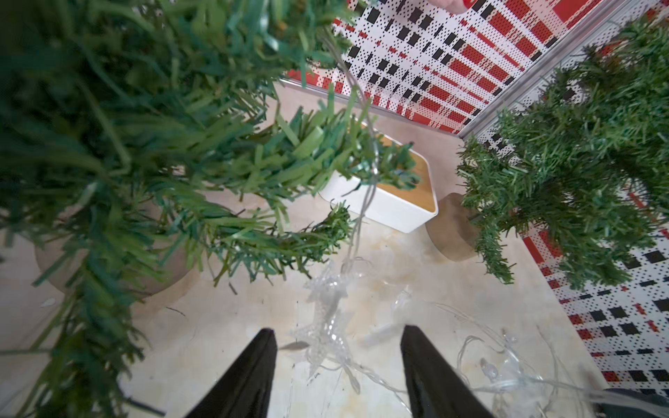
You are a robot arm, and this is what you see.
Input: Say which is more distant from the camera: the point at (555, 46) or the point at (335, 340).
Output: The point at (555, 46).
Input: Looking at this photo, what's the depth of the point at (477, 358)? In centimeters, please.
Output: 33.6 centimeters.
Input: In terms of distance to the camera, which is greater: the point at (383, 334) or the point at (280, 319)?
Output: The point at (383, 334).
Input: I want to know how far the point at (555, 46) is from the point at (346, 271). In centimeters, please.
Output: 73.3 centimeters.
Input: how far the point at (264, 252) from the point at (280, 319)
In centimeters, please.
Output: 15.5 centimeters.
Input: Tell me how far into the scene the point at (346, 271) sits, measured from the camera. In centimeters, please.
Output: 30.2 centimeters.
